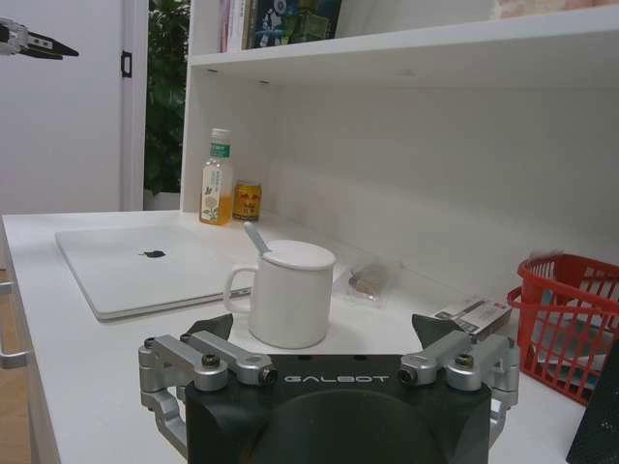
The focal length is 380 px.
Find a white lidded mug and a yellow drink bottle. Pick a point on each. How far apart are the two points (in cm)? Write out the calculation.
White lidded mug: pixel (288, 297), depth ≈ 38.9 cm
Yellow drink bottle: pixel (218, 178), depth ≈ 79.7 cm
Offset in the image plane ≈ 24.7 cm
Depth offset = 79.7 − 38.9 = 40.8 cm
Total distance = √(offset in the image plane² + depth offset²) = √(24.7² + 40.8²) = 47.7 cm
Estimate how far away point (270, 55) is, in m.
0.60
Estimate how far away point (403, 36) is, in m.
0.41
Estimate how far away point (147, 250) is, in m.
0.58
